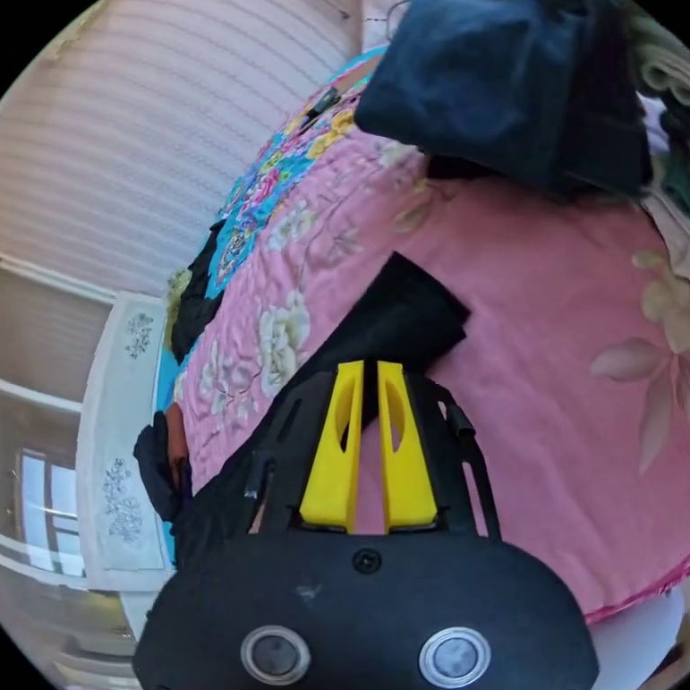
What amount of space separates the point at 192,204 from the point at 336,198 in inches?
55.59

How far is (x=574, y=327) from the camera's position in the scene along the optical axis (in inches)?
4.52

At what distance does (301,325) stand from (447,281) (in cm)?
19.7

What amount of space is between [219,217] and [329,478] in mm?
1523

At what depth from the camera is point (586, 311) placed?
4.35 inches

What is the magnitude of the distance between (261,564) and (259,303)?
1.421ft

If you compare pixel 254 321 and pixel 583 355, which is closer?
pixel 583 355

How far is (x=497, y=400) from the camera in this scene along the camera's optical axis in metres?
0.139

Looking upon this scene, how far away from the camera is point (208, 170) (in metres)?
1.126

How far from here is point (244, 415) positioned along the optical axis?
15.57 inches

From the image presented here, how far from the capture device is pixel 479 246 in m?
0.176

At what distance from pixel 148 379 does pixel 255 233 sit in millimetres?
1163

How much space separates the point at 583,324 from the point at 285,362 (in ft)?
1.050

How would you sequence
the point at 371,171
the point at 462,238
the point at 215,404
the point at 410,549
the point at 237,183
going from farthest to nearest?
the point at 237,183
the point at 215,404
the point at 371,171
the point at 462,238
the point at 410,549

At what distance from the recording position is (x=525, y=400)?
0.415 feet

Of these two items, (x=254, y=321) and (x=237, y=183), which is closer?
(x=254, y=321)

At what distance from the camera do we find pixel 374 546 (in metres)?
0.043

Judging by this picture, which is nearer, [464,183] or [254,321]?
[464,183]

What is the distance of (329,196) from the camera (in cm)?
36.0

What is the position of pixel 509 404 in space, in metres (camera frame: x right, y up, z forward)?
(0.103, -0.036, 0.133)

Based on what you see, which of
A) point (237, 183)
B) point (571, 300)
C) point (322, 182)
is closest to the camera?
point (571, 300)

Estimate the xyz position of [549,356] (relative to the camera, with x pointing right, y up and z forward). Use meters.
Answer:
(0.125, -0.005, 0.123)

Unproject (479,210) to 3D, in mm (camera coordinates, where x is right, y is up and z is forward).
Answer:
(115, 121, 185)
